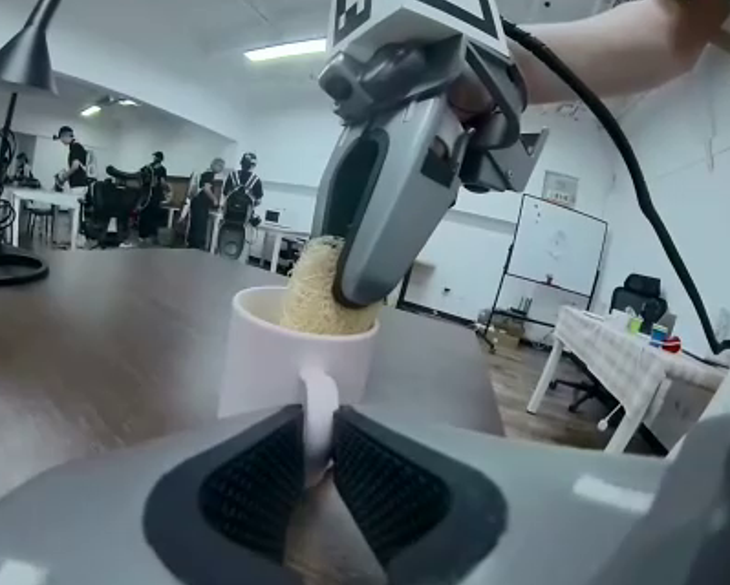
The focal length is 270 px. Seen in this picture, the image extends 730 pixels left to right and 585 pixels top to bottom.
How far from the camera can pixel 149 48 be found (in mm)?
1983

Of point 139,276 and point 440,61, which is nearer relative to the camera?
point 440,61

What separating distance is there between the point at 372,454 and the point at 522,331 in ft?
12.762

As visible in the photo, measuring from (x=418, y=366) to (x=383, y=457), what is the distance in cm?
26.7

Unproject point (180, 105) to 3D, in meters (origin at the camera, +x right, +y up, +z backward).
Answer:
(-2.458, 2.603, -2.756)

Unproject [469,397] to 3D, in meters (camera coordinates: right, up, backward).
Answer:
(0.114, -0.113, -0.290)

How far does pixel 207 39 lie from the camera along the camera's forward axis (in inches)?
96.21

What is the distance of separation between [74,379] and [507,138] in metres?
0.321

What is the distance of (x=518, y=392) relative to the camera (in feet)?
7.170

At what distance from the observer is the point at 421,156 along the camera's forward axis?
0.110 metres

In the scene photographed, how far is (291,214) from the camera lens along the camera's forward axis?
398.1 cm

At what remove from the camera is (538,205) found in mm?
2965

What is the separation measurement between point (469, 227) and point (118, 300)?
3732 millimetres

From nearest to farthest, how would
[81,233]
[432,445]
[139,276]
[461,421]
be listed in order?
[432,445]
[461,421]
[139,276]
[81,233]

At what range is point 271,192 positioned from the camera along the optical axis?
3.983 m

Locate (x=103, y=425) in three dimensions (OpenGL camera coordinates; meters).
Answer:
(-0.153, -0.086, -0.114)

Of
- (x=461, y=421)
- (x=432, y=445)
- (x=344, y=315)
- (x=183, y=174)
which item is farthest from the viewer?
(x=183, y=174)

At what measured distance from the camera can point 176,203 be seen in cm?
361.5

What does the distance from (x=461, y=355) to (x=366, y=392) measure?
21.4cm

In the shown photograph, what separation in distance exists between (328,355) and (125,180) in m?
3.224

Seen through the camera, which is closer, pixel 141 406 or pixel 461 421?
pixel 141 406

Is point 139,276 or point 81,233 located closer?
point 139,276

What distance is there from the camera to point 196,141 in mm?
3616
